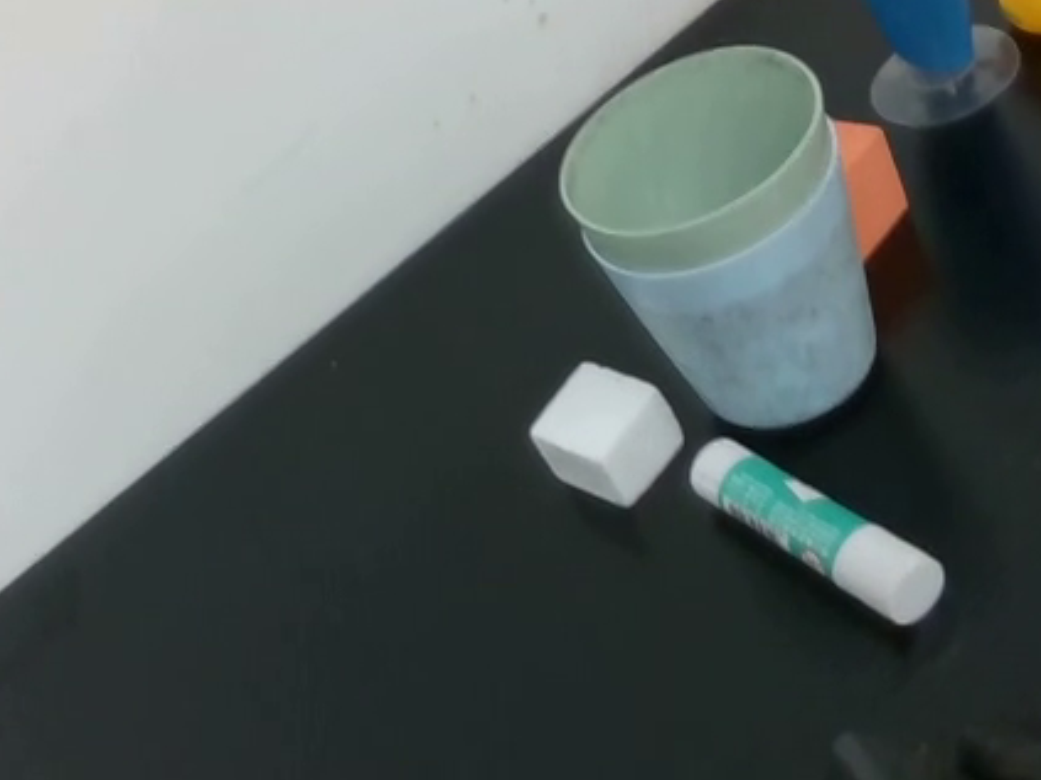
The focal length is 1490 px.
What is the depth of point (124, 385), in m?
0.639
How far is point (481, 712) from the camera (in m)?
0.480
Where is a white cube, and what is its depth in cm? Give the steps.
Position in the image: (609, 434)
Edge pixels: (558, 394), (658, 474)
Span in the image = sqrt((658 - 558)^2 + (474 - 394)^2) = 128 px
Real span: about 4.4 cm
Depth = focal length * real span / span in the image = 1490 * 4.4 / 128 = 51.2 cm
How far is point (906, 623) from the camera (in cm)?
42.6
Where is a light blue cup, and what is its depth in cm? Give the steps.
Position in the image: (761, 323)
Edge pixels: (662, 75), (814, 417)
Span in the image = sqrt((814 - 662)^2 + (417 - 75)^2) = 374 px
Real span: about 12.0 cm
Depth = focal length * real span / span in the image = 1490 * 12.0 / 374 = 47.8 cm
